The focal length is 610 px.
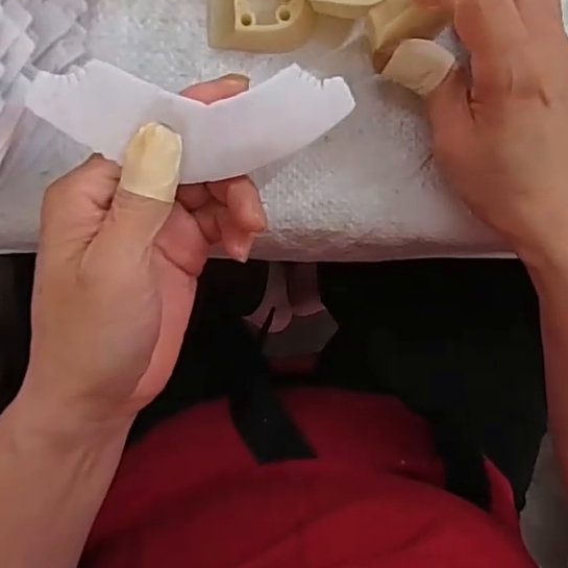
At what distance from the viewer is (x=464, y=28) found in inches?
8.25

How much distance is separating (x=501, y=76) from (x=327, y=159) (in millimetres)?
88

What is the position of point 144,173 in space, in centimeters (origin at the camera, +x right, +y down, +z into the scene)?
(-4.6, -3.8, 20.6)

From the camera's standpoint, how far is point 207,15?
264 millimetres

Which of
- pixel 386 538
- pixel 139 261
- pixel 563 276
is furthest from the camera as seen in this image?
pixel 386 538

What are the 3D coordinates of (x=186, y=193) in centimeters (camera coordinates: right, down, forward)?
(-4.0, -3.8, 25.4)

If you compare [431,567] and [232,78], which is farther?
[431,567]

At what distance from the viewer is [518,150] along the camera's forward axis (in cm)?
22.4

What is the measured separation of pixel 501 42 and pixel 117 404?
0.637 feet

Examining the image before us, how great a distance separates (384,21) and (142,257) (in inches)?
5.36

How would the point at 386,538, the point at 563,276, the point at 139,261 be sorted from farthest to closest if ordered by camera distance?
the point at 386,538
the point at 563,276
the point at 139,261

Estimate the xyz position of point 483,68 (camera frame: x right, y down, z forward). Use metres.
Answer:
(0.073, -0.080, 0.214)

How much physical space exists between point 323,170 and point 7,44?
0.13 metres

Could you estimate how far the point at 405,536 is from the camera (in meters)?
0.28

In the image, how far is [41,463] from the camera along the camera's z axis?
23.5cm

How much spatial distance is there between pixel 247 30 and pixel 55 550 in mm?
232

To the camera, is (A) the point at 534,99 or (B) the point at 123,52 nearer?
(A) the point at 534,99

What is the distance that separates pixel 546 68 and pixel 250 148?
0.11 m

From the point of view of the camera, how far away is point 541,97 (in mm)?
216

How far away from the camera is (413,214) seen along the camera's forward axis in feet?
0.93

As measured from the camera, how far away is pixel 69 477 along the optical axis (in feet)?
0.81

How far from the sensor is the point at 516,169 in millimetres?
227

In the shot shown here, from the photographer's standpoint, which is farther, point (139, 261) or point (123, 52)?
point (123, 52)
